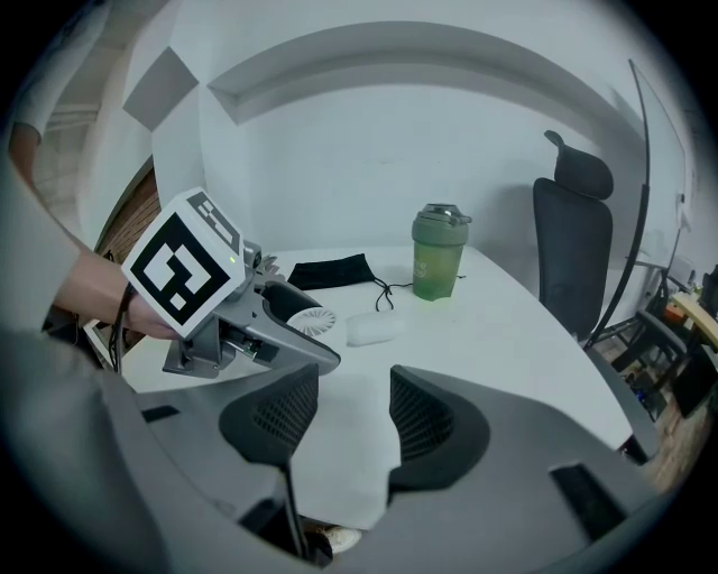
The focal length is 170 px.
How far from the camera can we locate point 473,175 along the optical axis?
0.46 metres

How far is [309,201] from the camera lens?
1.913 feet

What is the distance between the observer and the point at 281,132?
1.521 ft

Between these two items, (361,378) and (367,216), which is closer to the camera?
(361,378)

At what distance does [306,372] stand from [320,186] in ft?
2.03

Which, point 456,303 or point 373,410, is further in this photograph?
point 456,303

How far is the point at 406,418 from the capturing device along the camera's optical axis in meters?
0.08

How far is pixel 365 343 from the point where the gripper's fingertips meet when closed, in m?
0.10

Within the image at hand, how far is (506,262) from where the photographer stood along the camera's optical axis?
0.59 meters

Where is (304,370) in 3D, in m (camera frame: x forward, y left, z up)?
(0.096, 0.033, -0.055)

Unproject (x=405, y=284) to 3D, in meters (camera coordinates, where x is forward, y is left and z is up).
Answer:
(0.332, -0.096, -0.003)

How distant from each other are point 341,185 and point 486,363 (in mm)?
618

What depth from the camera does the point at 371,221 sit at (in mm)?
593

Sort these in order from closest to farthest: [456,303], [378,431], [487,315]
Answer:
[378,431], [487,315], [456,303]

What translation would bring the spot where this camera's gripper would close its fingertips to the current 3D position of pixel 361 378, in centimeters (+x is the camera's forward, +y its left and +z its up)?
(5.9, -1.1, -4.9)

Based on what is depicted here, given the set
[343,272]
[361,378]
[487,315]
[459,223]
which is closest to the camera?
[361,378]

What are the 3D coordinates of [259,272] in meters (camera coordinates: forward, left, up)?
(0.183, 0.116, 0.011)

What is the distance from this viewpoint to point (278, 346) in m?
0.12

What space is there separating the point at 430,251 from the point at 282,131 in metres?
0.67

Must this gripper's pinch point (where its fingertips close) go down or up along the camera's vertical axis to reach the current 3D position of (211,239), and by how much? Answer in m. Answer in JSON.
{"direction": "up", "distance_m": 0.078}

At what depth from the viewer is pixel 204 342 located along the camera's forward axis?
0.09 m

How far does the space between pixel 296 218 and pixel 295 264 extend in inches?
10.29

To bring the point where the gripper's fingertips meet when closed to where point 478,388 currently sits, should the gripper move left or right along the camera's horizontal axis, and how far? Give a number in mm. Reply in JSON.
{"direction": "right", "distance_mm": 64}

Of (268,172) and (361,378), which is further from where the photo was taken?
(268,172)

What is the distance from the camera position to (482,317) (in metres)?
0.22

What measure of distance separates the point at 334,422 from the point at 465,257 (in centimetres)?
49.5

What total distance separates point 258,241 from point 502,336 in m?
0.85
